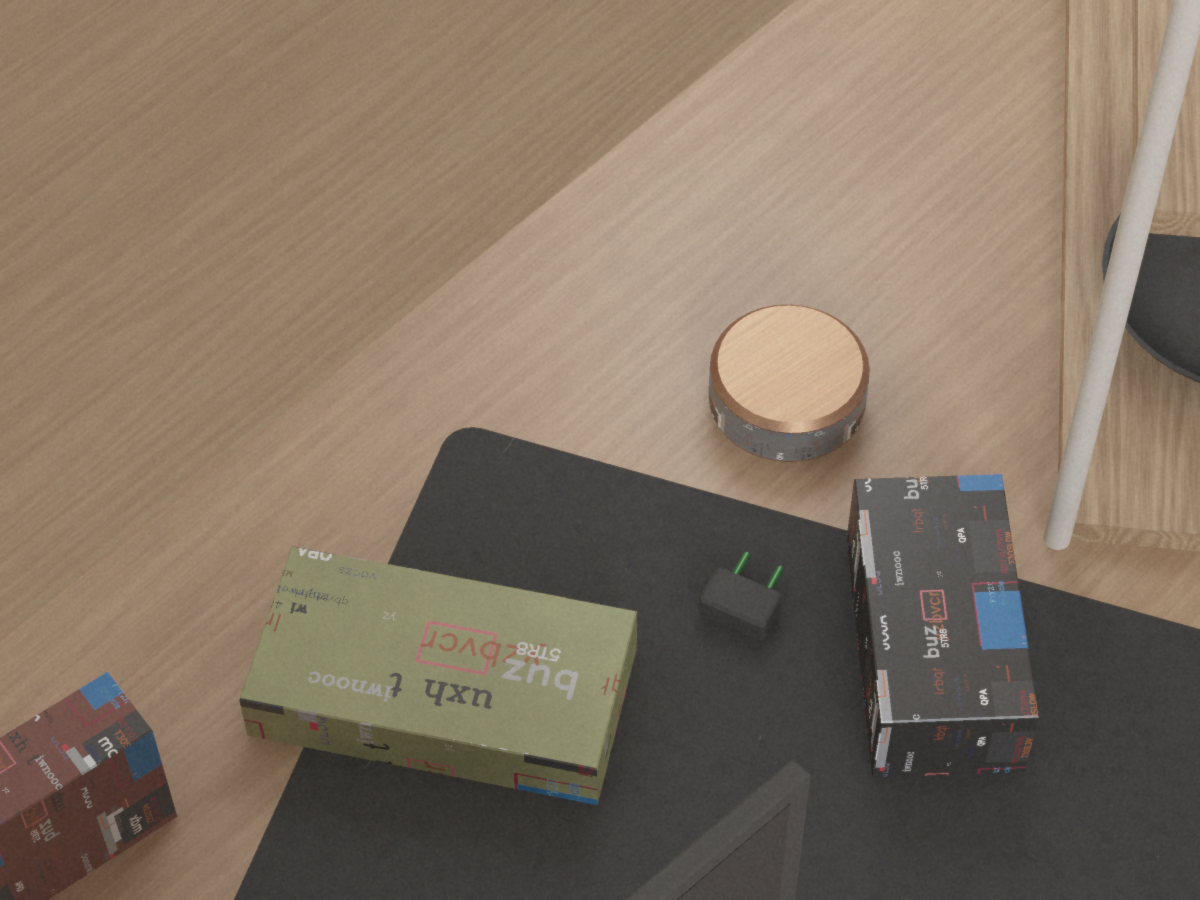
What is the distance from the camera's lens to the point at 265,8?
293.0 centimetres

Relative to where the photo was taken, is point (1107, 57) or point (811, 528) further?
point (1107, 57)

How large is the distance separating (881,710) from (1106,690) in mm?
139

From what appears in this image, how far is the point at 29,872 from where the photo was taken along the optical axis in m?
1.271

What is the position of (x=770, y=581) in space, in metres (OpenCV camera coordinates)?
(0.087, 0.067, 1.390)

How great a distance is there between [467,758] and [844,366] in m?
0.300

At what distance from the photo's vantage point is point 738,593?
4.521 feet

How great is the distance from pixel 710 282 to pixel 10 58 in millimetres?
1572

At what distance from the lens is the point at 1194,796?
1.330 meters

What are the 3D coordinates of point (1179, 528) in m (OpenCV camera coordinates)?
(0.299, 0.041, 1.401)

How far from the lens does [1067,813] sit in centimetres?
132.5

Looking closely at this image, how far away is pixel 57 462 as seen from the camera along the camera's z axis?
2.591 metres

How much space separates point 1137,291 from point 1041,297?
5.7cm

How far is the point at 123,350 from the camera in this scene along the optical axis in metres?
2.667

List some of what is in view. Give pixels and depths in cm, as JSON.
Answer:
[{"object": "can", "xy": [788, 383], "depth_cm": 143.1}]

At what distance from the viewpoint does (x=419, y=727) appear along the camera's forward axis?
1.311 m

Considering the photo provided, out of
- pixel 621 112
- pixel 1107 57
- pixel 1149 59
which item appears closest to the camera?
pixel 1149 59
